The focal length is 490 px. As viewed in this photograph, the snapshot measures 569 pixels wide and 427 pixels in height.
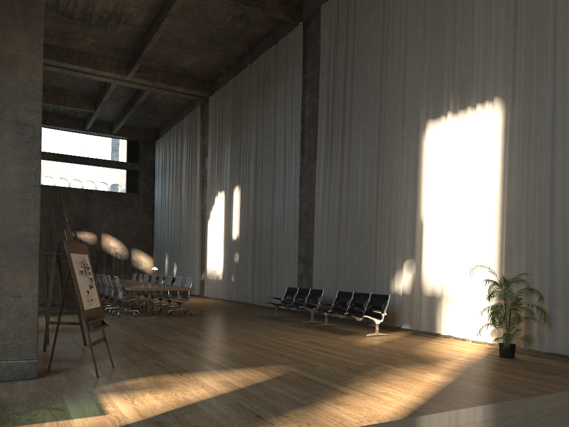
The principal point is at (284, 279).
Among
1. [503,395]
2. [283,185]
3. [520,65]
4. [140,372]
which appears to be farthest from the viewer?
[283,185]

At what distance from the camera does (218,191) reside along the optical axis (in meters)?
20.2

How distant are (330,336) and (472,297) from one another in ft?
9.02

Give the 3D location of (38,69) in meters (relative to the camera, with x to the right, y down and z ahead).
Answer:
(-2.67, -2.27, 5.28)

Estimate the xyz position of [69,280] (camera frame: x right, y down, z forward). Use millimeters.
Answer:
(-3274, 14, 7445)

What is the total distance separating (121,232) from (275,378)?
82.2ft

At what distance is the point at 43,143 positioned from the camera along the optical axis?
51.8 metres

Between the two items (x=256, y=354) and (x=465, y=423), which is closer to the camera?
(x=465, y=423)

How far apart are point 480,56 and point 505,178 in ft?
7.87

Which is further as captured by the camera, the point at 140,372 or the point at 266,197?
the point at 266,197

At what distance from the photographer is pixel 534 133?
8065mm

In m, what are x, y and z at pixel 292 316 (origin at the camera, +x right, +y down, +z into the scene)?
(0.21, 1.03, 13.60)

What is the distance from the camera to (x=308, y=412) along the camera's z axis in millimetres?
4356

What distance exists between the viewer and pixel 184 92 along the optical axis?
21.2 meters

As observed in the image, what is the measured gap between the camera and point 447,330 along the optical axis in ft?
31.4

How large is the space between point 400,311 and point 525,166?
3968 millimetres

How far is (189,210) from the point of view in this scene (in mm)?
23037

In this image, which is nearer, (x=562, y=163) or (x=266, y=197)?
(x=562, y=163)

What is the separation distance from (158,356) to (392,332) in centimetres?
548

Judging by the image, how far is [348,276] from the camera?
1243cm

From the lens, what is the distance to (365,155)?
11836mm

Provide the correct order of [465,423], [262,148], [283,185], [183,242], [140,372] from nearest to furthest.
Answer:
[465,423] → [140,372] → [283,185] → [262,148] → [183,242]

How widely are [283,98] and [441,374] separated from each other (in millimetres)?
11641
